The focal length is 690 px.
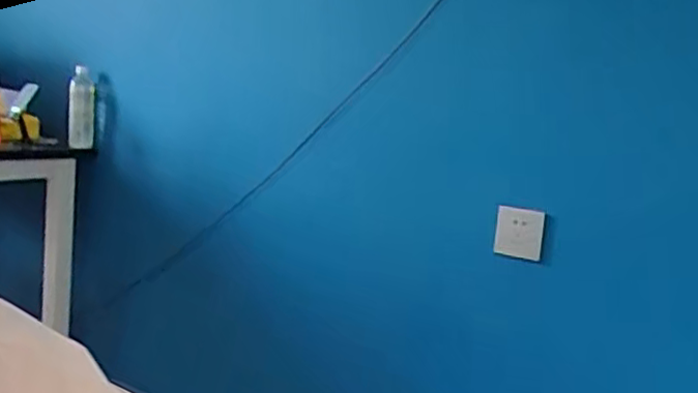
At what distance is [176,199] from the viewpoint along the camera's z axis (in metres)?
1.799

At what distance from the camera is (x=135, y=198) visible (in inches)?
73.03

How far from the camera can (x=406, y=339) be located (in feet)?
5.462

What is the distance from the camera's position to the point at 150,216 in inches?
72.89

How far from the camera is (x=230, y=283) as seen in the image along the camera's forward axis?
1.820 metres

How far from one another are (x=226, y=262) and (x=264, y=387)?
363 millimetres

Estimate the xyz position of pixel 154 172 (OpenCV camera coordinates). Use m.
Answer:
(-0.504, -0.063, 1.798)

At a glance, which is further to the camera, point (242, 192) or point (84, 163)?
point (84, 163)

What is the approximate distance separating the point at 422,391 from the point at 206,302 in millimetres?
618

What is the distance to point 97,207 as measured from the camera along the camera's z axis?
1.923 meters

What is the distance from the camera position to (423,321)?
163.4cm

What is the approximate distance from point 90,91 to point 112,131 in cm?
11.5

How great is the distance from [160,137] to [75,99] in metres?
0.250

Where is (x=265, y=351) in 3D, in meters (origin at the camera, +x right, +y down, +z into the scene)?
(-0.225, 0.417, 1.866)

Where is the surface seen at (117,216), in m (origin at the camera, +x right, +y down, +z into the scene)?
(-0.635, 0.055, 1.900)

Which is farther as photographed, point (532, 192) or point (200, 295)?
point (200, 295)

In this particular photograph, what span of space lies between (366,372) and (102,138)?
0.930m

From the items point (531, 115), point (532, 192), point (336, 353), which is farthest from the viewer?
point (336, 353)

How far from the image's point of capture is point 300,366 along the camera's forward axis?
183.6 cm

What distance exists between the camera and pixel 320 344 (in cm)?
179.7

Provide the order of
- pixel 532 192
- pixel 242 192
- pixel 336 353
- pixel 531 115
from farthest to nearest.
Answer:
1. pixel 336 353
2. pixel 242 192
3. pixel 532 192
4. pixel 531 115

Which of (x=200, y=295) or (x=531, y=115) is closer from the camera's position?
(x=531, y=115)

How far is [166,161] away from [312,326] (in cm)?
56.0
